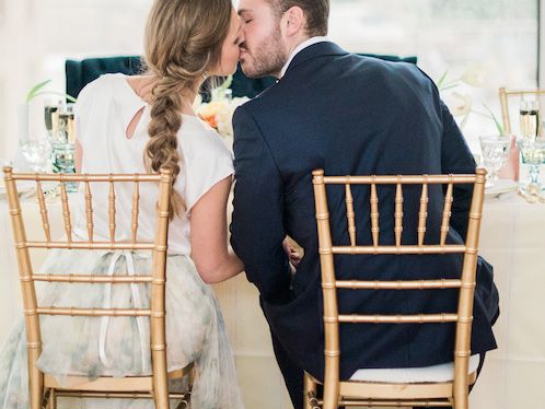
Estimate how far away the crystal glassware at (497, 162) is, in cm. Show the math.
Opposite edges: (492, 136), (492, 182)
Actual span ≈ 12.5 cm
Span in the image = 182 - 136 = 46 px
Focal length ≈ 1050 px
Depth = focal length * actual span / span in the image = 1050 * 12.5 / 46 = 285.3 cm
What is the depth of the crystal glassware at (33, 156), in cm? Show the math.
Opposite edges: (14, 164), (51, 164)
Actual span ≈ 10.5 cm
Span in the image = 51 - 14 = 37 px
Depth = focal length * actual span / span in the image = 1050 * 10.5 / 37 = 298.0 cm
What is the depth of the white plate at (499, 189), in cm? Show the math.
Opposite edges: (485, 191), (517, 187)
Actual span ≈ 8.3 cm
Span in the image = sqrt((517 - 485)^2 + (191 - 187)^2) = 32 px
Depth = focal length * actual span / span in the image = 1050 * 8.3 / 32 = 272.3 cm
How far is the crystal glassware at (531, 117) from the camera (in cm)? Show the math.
Opposite edges: (530, 95), (530, 140)
Actual span ≈ 12.8 cm
Span in the image = 140 - 95 = 45 px
Depth = focal length * actual span / span in the image = 1050 * 12.8 / 45 = 298.7 cm
